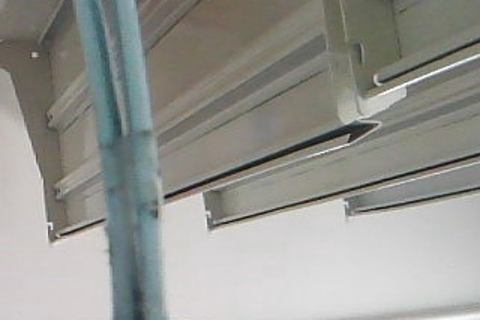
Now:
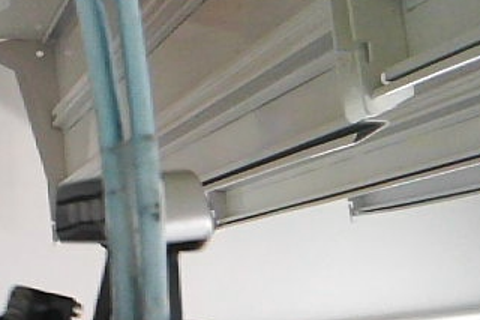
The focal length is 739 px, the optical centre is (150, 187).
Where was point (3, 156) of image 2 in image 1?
out of view
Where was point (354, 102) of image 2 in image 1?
[347, 104]
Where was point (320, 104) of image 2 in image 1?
[313, 105]
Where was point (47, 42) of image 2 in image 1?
[42, 44]
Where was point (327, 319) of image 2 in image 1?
[323, 319]
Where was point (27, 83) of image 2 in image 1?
[23, 84]
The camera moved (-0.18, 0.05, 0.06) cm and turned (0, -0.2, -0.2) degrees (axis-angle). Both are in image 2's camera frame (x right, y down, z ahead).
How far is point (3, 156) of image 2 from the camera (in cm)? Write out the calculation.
Same point in image 1: out of view, so can't triangulate
Estimated depth ≈ 140.6 cm
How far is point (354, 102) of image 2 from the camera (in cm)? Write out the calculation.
Same point in image 1: (347, 104)
Lens distortion: small
Corrected for the turn = (347, 104) rotated by (0, 0.2, 0.2) degrees = (350, 105)
Parallax in x = 350 - 354 = -4 px, too small to triangulate
Estimated depth ≈ 41.5 cm
